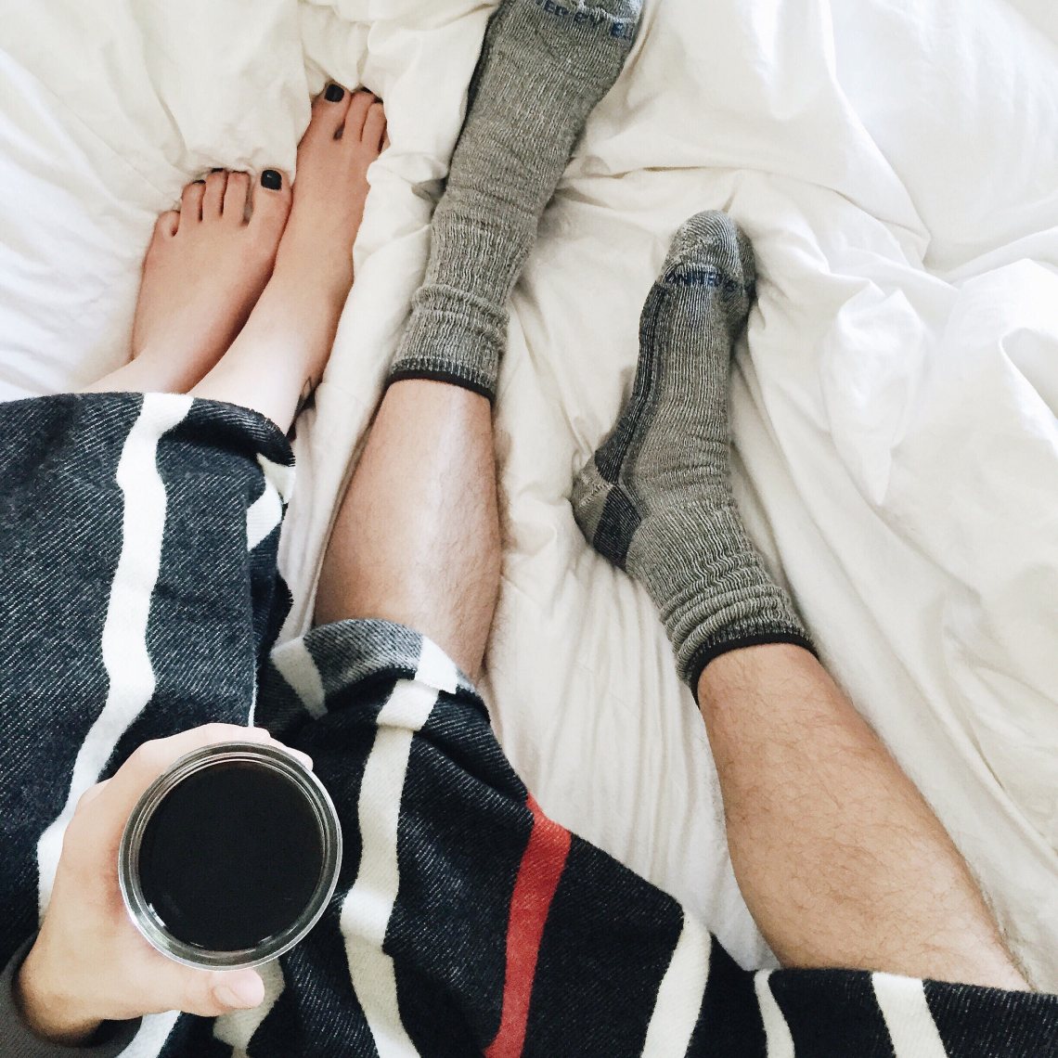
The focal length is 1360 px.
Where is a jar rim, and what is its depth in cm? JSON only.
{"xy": [151, 806], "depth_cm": 52.9}
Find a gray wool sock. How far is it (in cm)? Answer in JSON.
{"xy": [687, 461], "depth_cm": 80.2}
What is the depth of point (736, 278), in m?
0.81
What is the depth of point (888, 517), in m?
0.73
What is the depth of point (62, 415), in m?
0.68
